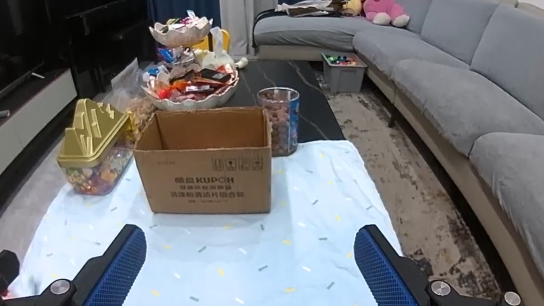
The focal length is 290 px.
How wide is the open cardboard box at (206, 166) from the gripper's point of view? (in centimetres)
22.8
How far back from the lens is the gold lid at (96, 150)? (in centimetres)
55.2
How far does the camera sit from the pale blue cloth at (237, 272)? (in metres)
0.427
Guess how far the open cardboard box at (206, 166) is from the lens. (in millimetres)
469
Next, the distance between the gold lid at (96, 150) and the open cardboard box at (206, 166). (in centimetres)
26.9
